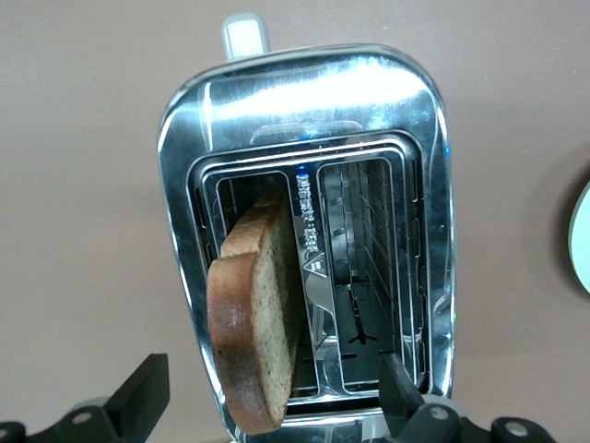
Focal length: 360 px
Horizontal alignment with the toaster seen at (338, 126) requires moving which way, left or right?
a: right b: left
a
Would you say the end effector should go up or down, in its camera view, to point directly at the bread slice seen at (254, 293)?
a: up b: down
a
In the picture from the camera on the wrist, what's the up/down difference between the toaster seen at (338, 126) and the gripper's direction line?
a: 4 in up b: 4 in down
a
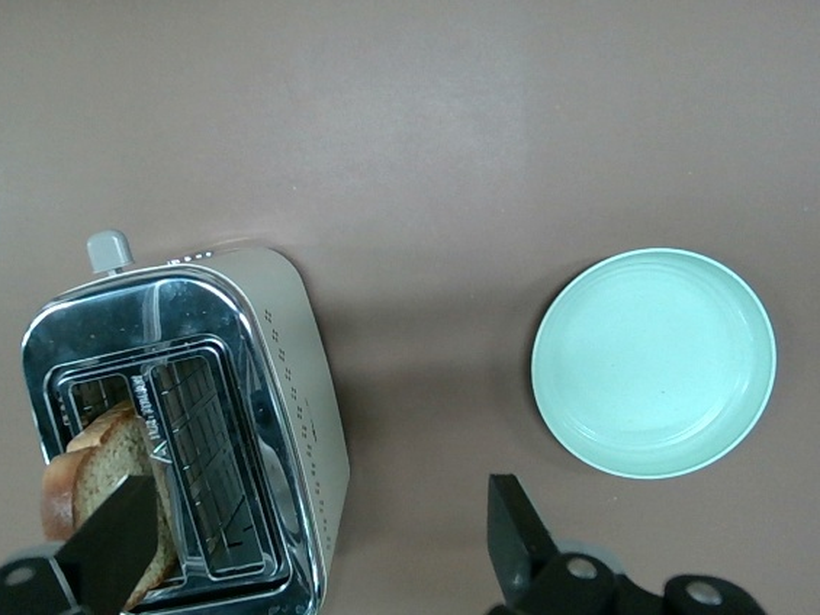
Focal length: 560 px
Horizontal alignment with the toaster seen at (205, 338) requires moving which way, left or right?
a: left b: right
a
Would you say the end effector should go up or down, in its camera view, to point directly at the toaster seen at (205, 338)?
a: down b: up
b
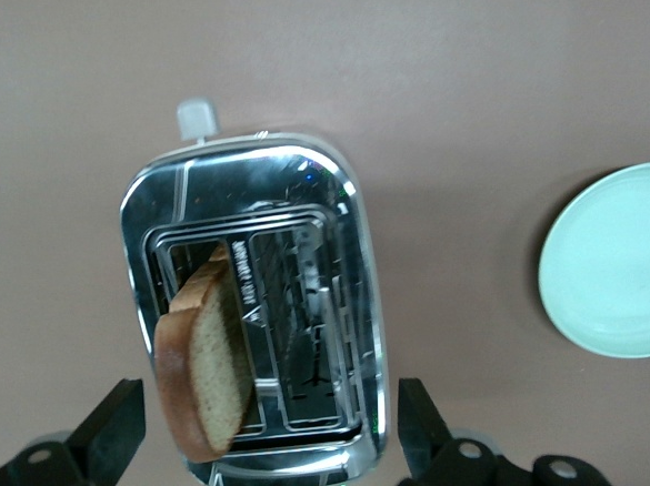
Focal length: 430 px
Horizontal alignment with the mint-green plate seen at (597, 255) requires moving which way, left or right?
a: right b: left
a
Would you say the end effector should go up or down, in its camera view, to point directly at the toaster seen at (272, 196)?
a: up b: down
a
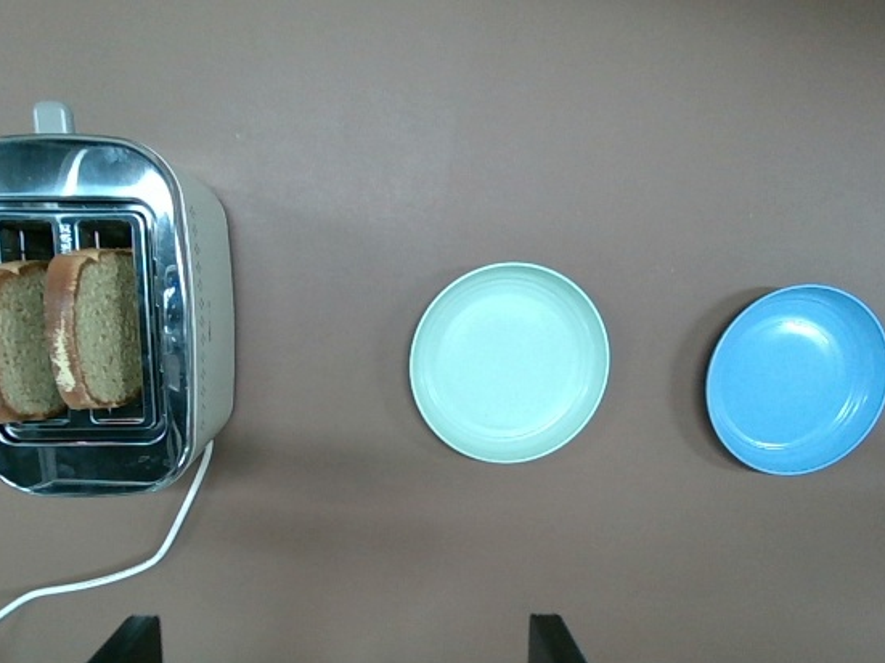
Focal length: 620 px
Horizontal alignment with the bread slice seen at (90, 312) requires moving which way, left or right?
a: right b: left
b
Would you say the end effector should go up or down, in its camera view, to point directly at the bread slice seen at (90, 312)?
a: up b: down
a
